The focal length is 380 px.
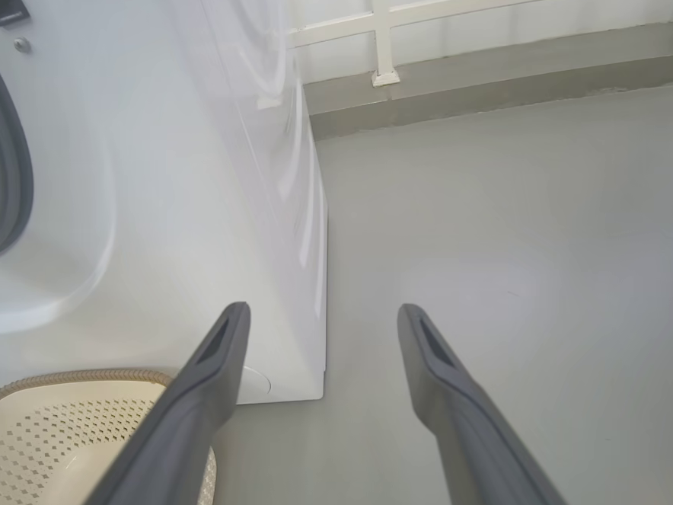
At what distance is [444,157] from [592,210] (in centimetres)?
28.8

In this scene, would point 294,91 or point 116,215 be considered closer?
point 116,215

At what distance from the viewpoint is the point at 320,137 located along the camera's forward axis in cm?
91.2

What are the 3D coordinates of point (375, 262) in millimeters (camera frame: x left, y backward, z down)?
(-63, -616, 16)

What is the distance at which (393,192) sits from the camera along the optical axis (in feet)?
2.43

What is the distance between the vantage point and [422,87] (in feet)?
2.92

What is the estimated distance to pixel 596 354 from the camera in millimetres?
444

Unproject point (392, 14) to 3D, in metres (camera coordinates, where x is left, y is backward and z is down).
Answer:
(-0.124, -0.822, -0.529)

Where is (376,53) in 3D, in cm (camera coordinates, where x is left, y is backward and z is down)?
(-9.5, -89.3, -47.7)

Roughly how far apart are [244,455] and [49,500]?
0.25 m

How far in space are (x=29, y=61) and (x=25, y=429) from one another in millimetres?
427

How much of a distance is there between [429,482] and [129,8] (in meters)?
0.44

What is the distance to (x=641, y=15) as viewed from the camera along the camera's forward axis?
918 mm

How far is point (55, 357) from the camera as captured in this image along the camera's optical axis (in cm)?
36.8

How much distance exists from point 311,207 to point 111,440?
1.282ft

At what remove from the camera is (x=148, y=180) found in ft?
0.75

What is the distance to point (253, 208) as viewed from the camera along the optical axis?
25.6cm

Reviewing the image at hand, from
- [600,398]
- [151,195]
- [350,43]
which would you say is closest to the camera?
[151,195]

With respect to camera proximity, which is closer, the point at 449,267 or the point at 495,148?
the point at 449,267

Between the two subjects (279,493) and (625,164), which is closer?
(279,493)

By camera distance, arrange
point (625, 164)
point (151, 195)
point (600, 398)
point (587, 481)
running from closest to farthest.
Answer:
point (151, 195)
point (587, 481)
point (600, 398)
point (625, 164)

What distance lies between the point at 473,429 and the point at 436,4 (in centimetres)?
96.4

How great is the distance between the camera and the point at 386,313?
21.14 inches
